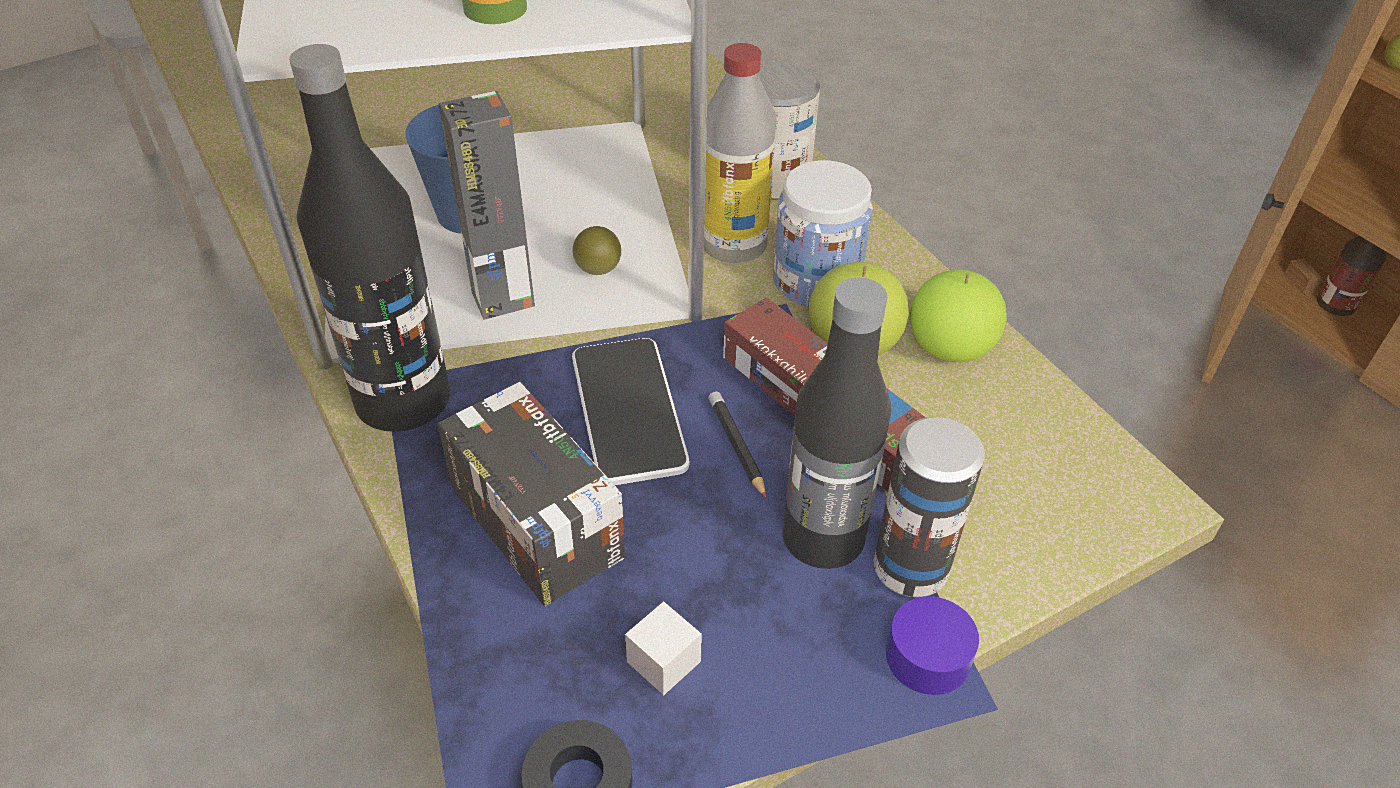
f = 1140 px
Q1. What's the length of the vector from the cap at (932,645) to the ball at (597,250)? No need to be exact.
A1. 445 mm

Q2. What's the length of the vector from the spot at pixel (1283,131) to the spot at pixel (601,465)? No need to be exact.
A2. 2287 mm

Q3. What's the length of the vector from the can at (927,505) to the jar at (819,225)? No need to be exact.
A3. 301 mm

Q4. What's the length of the vector from the spot at pixel (371,352) to the spot at pixel (667,62)? No need to be exact.
A4. 593 mm

Q5. What's the length of the vector from the spot at pixel (473,767) to the spot at pixel (718,43)? No need to be exact.
A5. 2361 mm

Q6. What is the depth value of the jar at (819,225)? No need to be exact.
A6. 922 mm

Q7. Who's farther from the camera here, the cap at (932,645) or the spot at pixel (1099,468)?
A7. the spot at pixel (1099,468)

Q8. Estimate depth: the spot at pixel (473,767). No need to be exact.
A8. 696 mm

